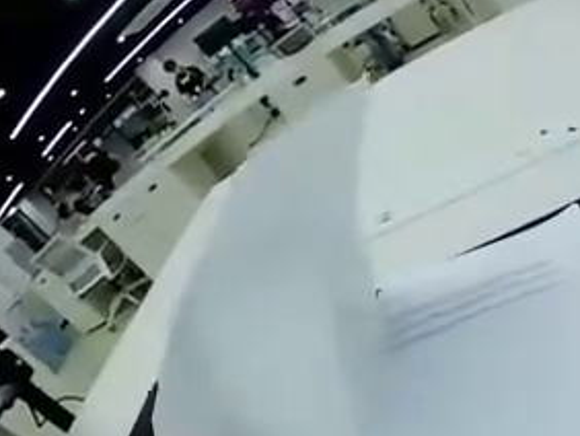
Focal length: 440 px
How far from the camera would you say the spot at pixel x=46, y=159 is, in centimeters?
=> 520.2 centimeters
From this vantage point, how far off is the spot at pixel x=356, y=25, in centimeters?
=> 231.9 centimeters
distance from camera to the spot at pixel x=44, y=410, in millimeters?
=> 544 millimeters
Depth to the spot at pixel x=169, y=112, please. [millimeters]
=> 5712 millimeters
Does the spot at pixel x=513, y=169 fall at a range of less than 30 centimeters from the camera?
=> No
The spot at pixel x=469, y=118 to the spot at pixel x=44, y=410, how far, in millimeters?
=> 745 millimeters
